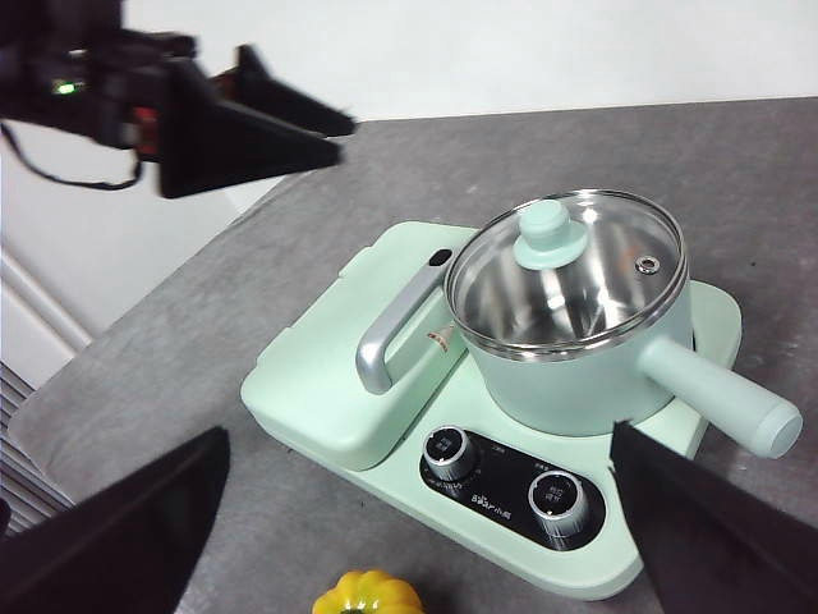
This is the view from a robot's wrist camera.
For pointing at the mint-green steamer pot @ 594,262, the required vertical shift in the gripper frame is down.
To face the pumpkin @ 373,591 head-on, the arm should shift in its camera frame down.
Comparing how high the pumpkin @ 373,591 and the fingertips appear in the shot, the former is lower.
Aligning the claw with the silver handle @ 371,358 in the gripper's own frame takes 3.6 cm to the left and 11.9 cm down.
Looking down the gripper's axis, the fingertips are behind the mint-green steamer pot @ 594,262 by 25.8 cm.
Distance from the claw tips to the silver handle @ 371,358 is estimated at 30.6 cm.
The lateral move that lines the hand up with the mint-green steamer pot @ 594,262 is 11.5 cm to the right.
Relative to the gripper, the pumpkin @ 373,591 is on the left.
